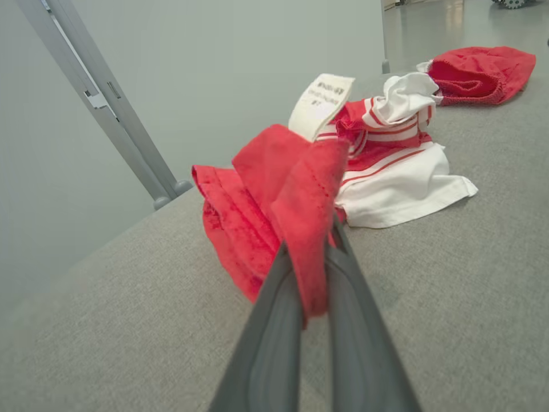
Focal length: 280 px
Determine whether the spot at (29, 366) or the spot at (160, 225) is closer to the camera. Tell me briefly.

The spot at (29, 366), it seems.

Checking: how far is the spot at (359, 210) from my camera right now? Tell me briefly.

Approximately 24.3 centimeters.

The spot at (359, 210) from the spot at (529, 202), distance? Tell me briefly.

Estimated: 15.6 centimeters.

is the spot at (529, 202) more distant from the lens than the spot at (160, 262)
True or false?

false

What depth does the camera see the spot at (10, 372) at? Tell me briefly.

Depth: 25.2 centimeters.

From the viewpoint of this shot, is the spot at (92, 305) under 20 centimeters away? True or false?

false

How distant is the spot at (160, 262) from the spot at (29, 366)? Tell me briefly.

About 13.1 centimeters, straight-line.

